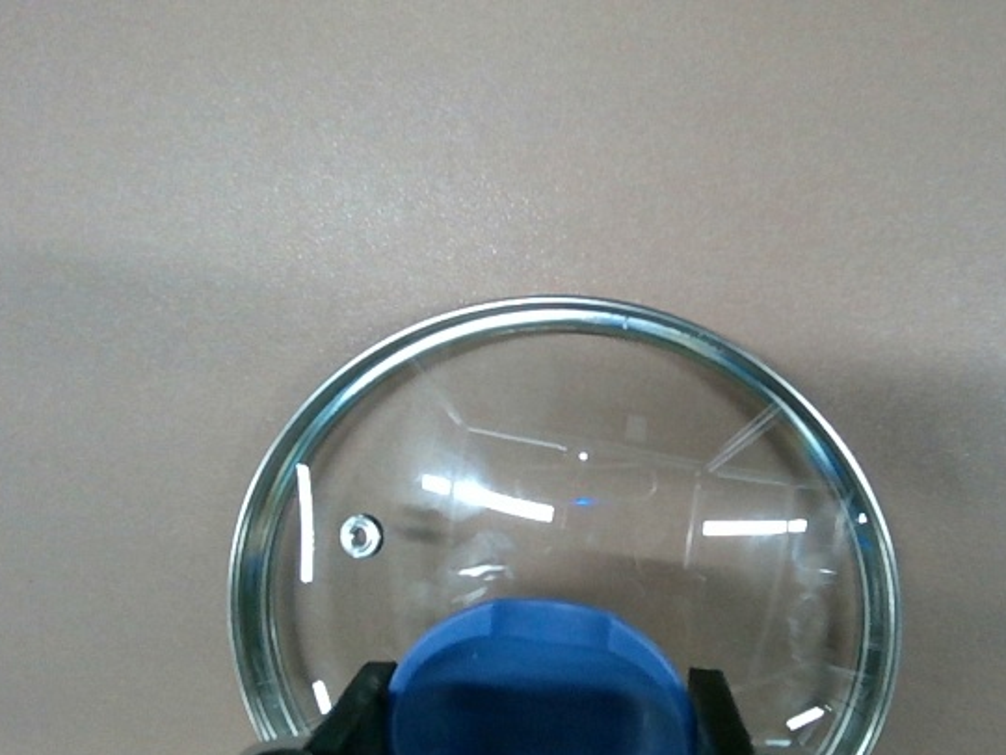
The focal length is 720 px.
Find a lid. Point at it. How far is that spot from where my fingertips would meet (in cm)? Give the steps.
Where the fingertips would meet: pixel (542, 726), depth ≈ 16.4 cm
Lid: pixel (584, 450), depth ≈ 18.6 cm
Ahead = object depth − fingertip depth = 18.6 − 16.4 = 2.2 cm
Right of the fingertips ≈ 1.0 cm
Down from the fingertips ≈ -6.3 cm
Total distance = √(ahead² + right² + down²) = √(2.2² + 1.0² + (-6.3)²) = 6.7 cm
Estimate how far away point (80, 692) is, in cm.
21.0
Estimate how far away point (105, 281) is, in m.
0.189
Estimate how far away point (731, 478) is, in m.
0.185
